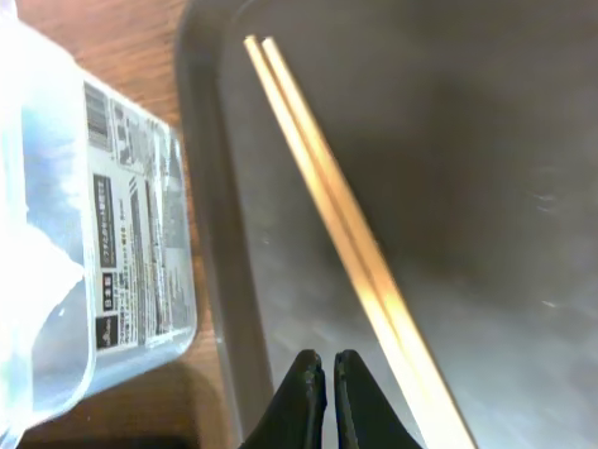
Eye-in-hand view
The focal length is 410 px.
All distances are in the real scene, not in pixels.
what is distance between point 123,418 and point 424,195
They're about 6.6 inches apart.
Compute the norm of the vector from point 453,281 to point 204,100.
About 5.3 inches.
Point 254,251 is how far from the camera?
Roughly 7.1 inches.
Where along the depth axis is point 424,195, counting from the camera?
About 6.4 inches.
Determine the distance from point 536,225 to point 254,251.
The distance is about 4.5 inches.
